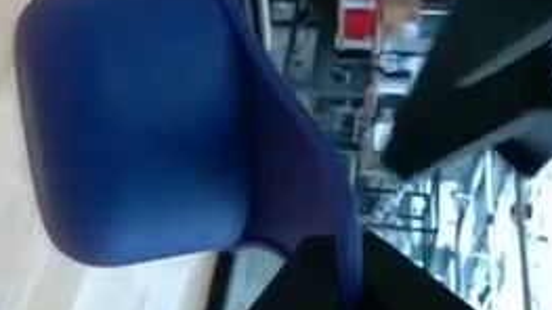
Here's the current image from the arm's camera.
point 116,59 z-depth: 13.2 centimetres
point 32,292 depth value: 32.9 centimetres
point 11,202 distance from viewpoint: 30.1 centimetres
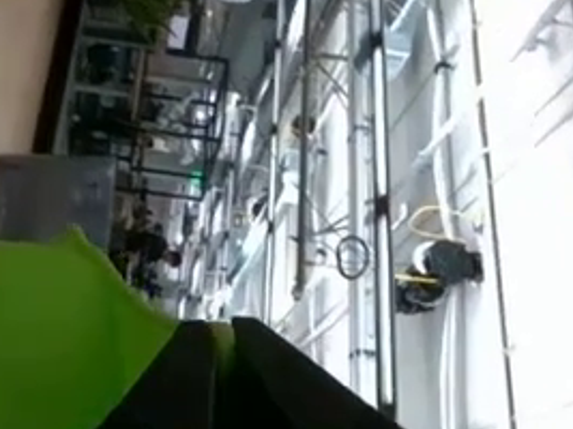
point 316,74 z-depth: 509.2 centimetres
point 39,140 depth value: 60.0 centimetres
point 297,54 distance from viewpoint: 511.5 centimetres
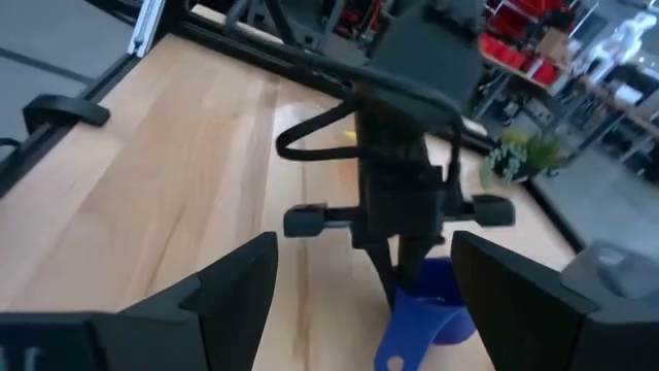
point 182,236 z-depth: 26.6 centimetres
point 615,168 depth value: 414.7 centimetres
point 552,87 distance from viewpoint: 319.3 centimetres
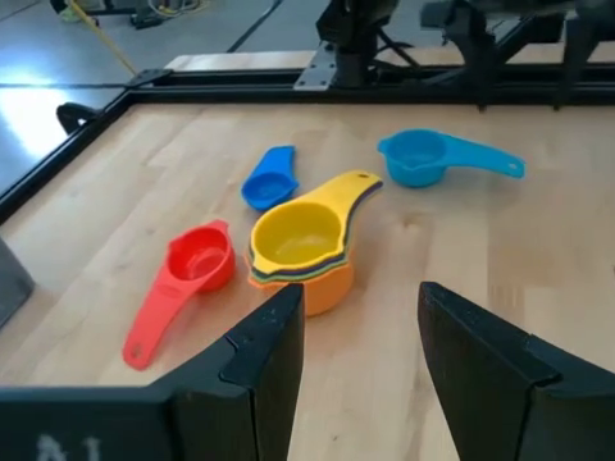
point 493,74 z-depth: 52.8 centimetres
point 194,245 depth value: 38.6 centimetres
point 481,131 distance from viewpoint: 48.2 centimetres
